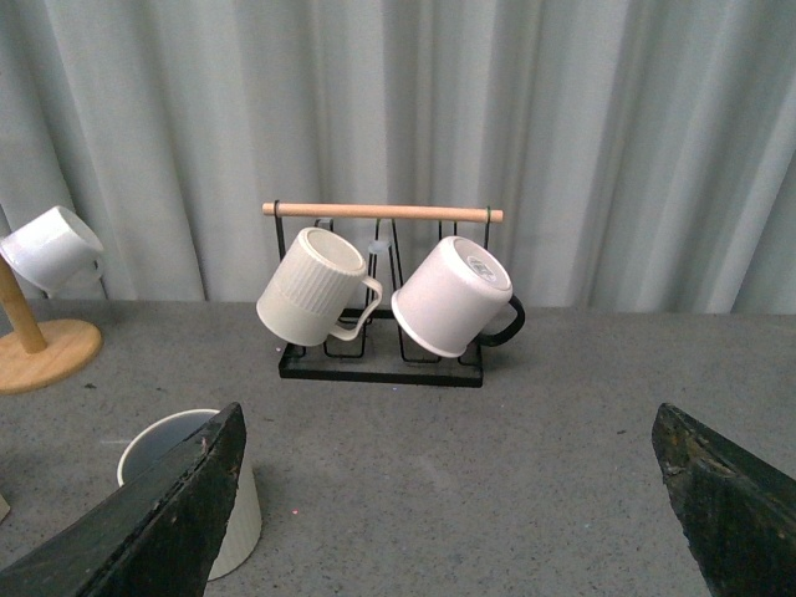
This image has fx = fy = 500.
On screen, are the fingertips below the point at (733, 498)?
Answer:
Nope.
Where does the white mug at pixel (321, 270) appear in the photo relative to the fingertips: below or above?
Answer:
The white mug at pixel (321, 270) appears above the fingertips in the photo.
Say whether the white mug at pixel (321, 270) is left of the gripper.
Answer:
yep
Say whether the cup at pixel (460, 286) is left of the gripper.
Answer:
nope
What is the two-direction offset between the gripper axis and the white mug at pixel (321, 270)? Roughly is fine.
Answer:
The alignment correction needed for the white mug at pixel (321, 270) in the gripper's own frame is 8 centimetres to the left and 13 centimetres down.
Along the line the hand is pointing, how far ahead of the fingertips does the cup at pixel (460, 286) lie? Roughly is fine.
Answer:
Something like 32 centimetres.
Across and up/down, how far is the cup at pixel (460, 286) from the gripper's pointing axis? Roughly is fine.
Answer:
The in-plane displacement from the gripper axis to the cup at pixel (460, 286) amounts to 5 centimetres to the right and 14 centimetres down.
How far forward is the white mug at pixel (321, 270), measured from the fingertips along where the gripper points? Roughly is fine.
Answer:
The white mug at pixel (321, 270) is 34 centimetres ahead.
